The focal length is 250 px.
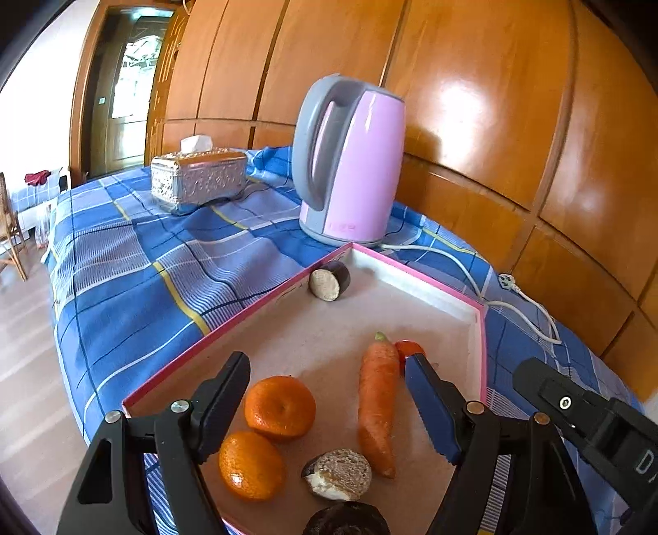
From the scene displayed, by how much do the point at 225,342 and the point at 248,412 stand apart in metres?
0.06

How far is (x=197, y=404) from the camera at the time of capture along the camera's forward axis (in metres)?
0.07

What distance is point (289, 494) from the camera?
0.341ft

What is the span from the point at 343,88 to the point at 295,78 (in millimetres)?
428

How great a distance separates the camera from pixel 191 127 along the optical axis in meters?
0.79

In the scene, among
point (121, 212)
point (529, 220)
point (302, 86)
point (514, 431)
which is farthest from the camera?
point (302, 86)

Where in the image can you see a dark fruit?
(348, 521)

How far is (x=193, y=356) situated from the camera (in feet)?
0.46

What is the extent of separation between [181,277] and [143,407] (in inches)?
6.07

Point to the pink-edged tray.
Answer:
(230,325)

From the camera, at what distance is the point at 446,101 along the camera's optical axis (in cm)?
36.5

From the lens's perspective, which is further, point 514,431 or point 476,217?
point 476,217

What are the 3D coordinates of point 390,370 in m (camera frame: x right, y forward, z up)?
(0.044, 0.163, -0.058)

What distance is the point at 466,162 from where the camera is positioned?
15.83 inches

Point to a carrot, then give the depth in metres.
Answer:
[376,408], 0.143 metres

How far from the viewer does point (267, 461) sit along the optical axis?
0.10 meters

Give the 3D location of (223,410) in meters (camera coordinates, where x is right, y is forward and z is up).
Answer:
(-0.037, 0.078, -0.045)

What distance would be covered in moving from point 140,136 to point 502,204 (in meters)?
4.16

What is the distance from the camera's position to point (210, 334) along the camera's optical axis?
0.15 meters

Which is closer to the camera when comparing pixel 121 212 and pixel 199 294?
pixel 199 294
